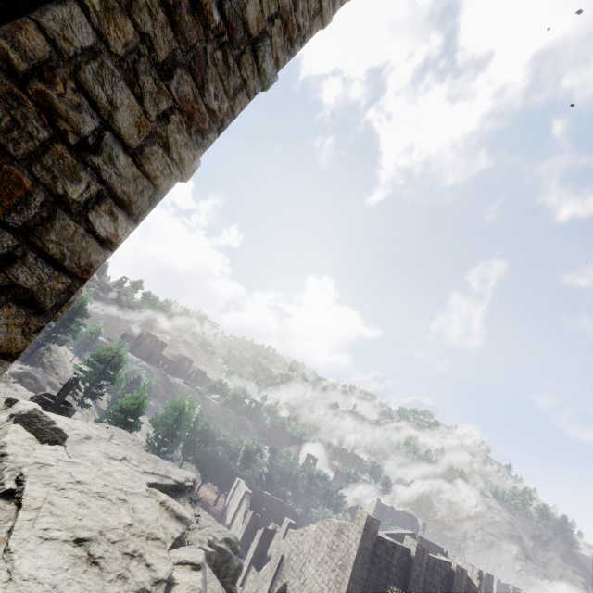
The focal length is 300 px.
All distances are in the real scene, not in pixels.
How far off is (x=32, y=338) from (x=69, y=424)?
10767 millimetres

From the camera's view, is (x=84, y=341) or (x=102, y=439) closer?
(x=102, y=439)

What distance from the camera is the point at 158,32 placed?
2340mm

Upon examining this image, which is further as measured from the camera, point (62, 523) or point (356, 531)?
point (356, 531)

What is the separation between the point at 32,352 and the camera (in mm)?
42094

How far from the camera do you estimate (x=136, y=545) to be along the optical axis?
632 cm

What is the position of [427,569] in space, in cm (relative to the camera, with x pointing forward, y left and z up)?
(2289, -1012, -2107)

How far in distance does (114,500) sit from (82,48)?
30.0 ft

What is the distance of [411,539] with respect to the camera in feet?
76.1

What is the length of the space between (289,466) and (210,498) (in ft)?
71.6

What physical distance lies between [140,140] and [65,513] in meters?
7.65

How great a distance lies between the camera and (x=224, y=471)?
51625mm

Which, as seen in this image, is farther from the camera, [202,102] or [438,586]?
[438,586]

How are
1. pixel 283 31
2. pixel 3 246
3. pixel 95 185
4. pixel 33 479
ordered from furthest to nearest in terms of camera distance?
1. pixel 33 479
2. pixel 283 31
3. pixel 95 185
4. pixel 3 246

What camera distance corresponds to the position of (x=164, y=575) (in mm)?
5973

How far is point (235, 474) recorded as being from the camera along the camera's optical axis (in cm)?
5159

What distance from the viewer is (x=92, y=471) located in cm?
826

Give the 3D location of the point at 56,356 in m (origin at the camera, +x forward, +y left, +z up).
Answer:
(51.28, 41.43, -10.34)

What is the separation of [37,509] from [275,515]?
165 feet

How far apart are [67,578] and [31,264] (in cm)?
588

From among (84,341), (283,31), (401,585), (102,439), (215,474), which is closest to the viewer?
(283,31)

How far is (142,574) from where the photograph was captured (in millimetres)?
5793

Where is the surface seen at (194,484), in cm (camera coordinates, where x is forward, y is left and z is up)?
(1471, 508, -931)
